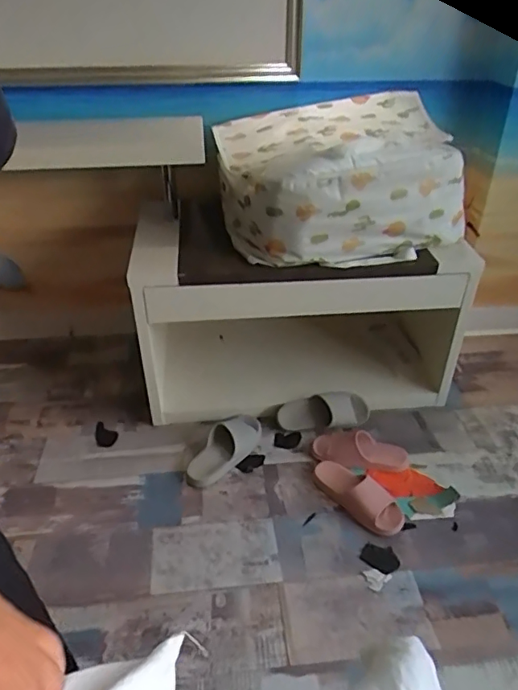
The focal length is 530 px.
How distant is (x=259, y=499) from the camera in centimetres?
125.8

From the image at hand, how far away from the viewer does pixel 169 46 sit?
1496 mm

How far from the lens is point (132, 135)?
4.695 ft

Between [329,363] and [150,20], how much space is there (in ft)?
3.701

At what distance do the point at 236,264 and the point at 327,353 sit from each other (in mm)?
589

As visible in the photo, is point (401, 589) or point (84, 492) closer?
point (401, 589)

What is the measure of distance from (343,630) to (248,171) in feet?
3.127

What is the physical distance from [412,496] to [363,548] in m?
0.187

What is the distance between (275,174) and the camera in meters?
1.116

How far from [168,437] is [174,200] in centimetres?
62.4

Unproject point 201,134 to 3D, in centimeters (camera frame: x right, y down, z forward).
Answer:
(-13.5, -49.2, 123.8)

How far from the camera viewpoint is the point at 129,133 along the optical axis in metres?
1.436

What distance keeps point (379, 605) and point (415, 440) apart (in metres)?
0.481

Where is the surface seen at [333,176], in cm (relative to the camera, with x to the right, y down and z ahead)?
(15.3, -34.6, 108.5)

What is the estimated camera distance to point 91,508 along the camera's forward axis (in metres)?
1.234

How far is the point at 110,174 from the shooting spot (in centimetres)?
143.4

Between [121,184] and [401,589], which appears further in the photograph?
[121,184]

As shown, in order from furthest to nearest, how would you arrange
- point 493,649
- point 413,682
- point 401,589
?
point 401,589 > point 493,649 > point 413,682

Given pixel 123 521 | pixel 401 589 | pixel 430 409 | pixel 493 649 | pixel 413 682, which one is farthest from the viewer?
pixel 430 409

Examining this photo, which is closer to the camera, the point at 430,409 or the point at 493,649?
the point at 493,649

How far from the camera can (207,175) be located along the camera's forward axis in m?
1.295

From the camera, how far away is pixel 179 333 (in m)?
1.671

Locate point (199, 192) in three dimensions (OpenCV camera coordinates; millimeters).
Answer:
(-148, -381, 1323)
